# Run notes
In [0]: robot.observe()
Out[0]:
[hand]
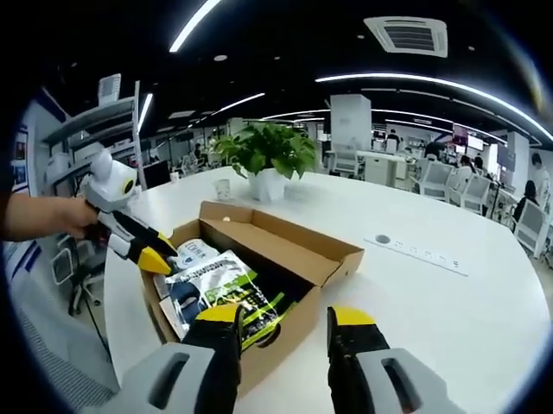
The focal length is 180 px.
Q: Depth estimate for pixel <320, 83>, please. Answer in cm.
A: 375.3
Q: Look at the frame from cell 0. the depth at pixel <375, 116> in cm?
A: 506.1
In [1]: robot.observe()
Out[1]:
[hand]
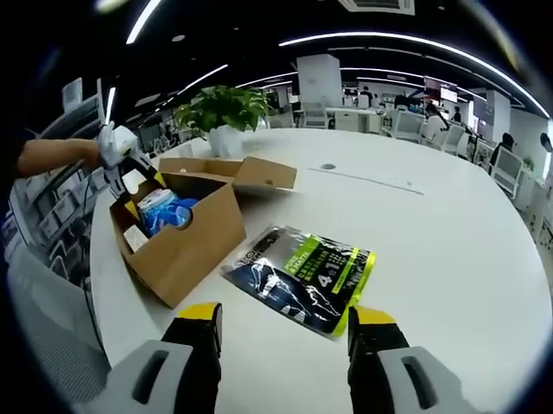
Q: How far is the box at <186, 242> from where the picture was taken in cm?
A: 17.8
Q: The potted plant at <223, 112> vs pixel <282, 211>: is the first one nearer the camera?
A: No.
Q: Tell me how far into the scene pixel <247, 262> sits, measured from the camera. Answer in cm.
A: 22.6
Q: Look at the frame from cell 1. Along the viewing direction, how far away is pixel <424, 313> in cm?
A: 13.3
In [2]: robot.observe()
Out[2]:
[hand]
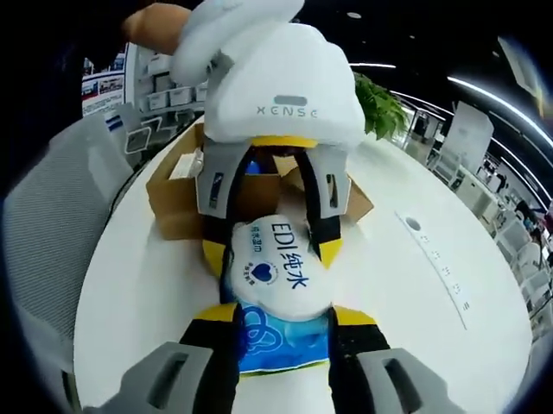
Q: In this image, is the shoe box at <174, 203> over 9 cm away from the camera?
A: Yes.
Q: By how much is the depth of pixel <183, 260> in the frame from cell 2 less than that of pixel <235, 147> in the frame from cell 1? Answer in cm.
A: 49.9
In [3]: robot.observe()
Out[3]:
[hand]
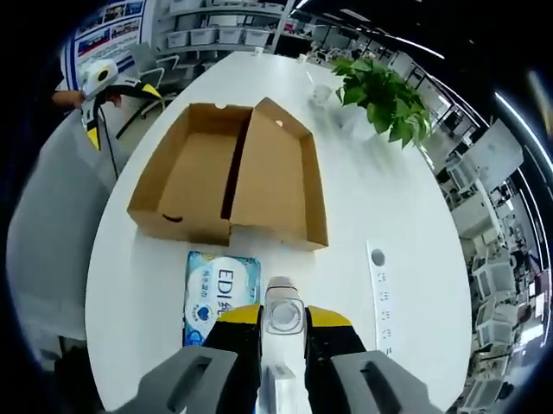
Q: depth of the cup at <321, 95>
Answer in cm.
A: 57.3
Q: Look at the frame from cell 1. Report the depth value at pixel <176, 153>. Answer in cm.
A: 105.0
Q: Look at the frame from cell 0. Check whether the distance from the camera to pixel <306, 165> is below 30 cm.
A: No.
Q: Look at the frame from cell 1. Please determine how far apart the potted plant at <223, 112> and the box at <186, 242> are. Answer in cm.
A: 57.3
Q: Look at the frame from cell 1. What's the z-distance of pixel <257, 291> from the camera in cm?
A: 19.2
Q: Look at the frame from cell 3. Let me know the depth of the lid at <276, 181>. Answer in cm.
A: 30.4
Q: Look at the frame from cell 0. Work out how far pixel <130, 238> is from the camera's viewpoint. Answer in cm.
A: 17.7
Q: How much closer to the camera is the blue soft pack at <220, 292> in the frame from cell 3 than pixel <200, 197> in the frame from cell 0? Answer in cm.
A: 62.6
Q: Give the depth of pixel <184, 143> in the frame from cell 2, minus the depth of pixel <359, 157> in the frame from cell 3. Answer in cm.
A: -22.4
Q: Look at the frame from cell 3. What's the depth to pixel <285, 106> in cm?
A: 54.5
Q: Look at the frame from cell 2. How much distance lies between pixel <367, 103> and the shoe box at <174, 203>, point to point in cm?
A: 62.3
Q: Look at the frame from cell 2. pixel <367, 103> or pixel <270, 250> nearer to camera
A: pixel <270, 250>
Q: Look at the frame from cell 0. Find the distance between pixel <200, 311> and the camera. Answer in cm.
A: 16.9
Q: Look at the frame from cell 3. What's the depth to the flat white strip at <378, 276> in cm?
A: 33.5
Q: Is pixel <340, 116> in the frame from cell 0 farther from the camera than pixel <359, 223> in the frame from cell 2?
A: Yes.
